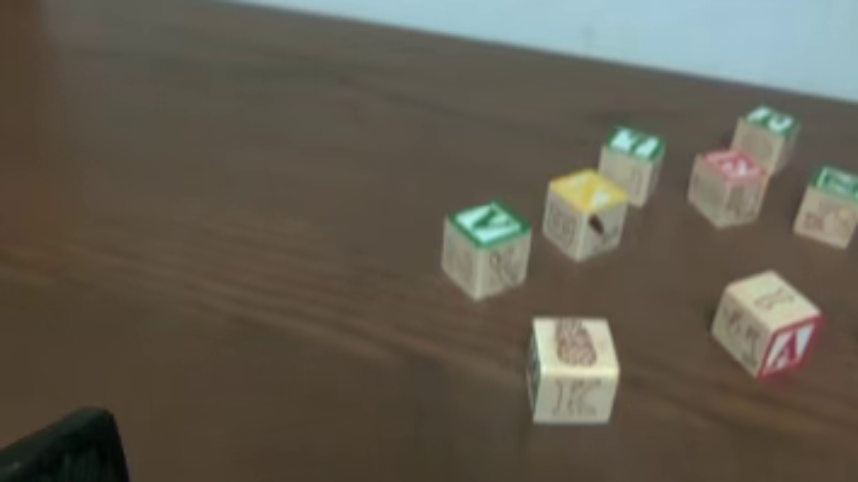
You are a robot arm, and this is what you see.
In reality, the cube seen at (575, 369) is 3 cm wide.
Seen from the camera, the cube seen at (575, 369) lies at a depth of 29 cm.
